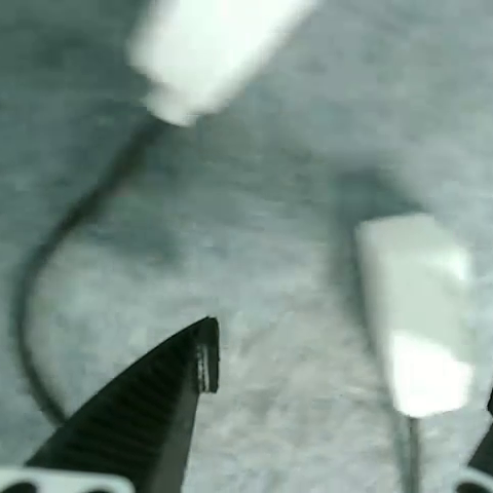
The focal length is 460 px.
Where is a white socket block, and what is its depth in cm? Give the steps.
Location: (417, 309)
Opposite edges: (408, 214), (435, 414)
Size in pixels = sqrt((435 - 408)^2 + (414 - 214)^2) = 202 px
Real size ≈ 5.4 cm
Distance from the camera = focal length * real size / size in pixels = 460 * 5.4 / 202 = 12.3 cm
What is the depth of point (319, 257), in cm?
13.4
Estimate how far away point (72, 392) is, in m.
0.153
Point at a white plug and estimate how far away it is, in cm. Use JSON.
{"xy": [210, 46], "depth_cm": 9.5}
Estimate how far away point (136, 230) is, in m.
0.131
